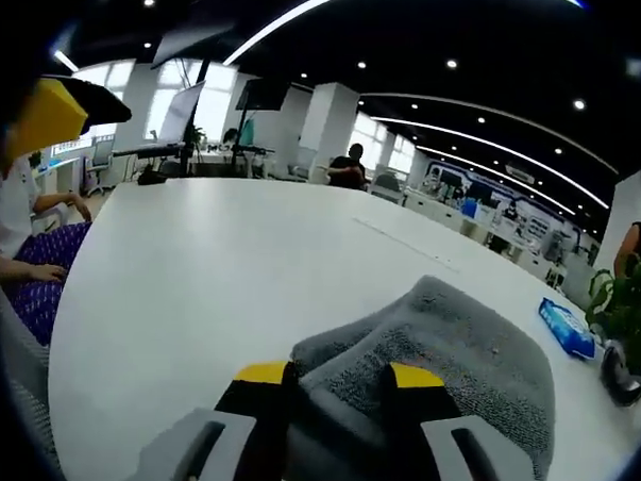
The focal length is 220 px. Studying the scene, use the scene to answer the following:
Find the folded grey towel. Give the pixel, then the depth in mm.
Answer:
(464, 337), 123 mm

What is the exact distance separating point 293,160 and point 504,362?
145.09 inches

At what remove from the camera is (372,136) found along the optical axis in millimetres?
5171

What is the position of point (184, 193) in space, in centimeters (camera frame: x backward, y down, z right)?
(-47.2, -12.2, -33.6)

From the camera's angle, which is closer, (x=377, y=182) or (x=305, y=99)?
(x=377, y=182)

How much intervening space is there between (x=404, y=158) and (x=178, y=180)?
6046mm

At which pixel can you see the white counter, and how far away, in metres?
(208, 263), 0.228 metres

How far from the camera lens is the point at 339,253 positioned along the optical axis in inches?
12.89

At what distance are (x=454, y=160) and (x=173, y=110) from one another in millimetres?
6503

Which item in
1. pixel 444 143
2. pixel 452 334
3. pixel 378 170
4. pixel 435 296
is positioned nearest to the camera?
pixel 452 334

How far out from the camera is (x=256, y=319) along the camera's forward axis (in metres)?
0.169

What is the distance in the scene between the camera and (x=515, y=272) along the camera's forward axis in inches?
20.64

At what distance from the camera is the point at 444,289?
0.167 m

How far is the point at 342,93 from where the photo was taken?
3713 mm

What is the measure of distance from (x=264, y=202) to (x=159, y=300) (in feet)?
1.249

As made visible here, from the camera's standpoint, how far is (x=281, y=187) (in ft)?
2.449

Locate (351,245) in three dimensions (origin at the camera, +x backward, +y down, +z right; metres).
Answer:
(-0.372, 0.008, 0.051)

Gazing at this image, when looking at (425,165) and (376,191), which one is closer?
(376,191)

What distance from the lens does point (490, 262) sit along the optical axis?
21.40 inches
